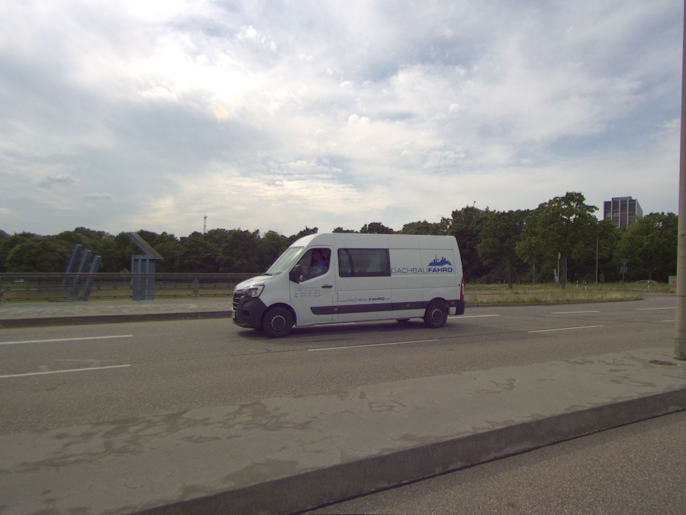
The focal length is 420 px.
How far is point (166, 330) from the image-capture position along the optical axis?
10495 millimetres

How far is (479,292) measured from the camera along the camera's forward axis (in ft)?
39.1

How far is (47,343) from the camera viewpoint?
28.2 feet

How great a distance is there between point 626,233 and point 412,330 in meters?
79.0

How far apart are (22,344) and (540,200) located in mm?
49744

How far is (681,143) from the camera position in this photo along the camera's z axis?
19.4 ft

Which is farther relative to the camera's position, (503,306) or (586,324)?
(503,306)

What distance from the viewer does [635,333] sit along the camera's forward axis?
950 centimetres

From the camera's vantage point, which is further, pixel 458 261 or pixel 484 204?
pixel 484 204

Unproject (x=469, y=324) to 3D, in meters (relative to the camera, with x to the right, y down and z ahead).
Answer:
(3.42, 1.74, 11.29)

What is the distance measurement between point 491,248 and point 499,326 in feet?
171

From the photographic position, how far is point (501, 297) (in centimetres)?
2039

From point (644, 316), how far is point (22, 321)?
1866 cm

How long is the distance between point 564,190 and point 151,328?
47716 millimetres

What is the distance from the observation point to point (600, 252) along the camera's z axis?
256ft

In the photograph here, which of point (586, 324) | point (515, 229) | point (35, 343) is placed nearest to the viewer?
point (35, 343)

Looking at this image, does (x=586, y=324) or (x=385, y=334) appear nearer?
(x=385, y=334)

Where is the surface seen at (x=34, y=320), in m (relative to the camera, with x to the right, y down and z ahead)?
(-8.55, 1.68, 11.89)

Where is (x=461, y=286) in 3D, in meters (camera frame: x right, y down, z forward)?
(3.30, 0.77, 11.64)

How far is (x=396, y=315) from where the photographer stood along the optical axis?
1081 centimetres

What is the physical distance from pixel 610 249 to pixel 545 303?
68.9m

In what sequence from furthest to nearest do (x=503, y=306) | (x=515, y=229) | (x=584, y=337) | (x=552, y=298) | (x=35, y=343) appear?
(x=515, y=229), (x=552, y=298), (x=503, y=306), (x=584, y=337), (x=35, y=343)

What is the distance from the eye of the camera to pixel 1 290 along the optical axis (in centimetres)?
1525
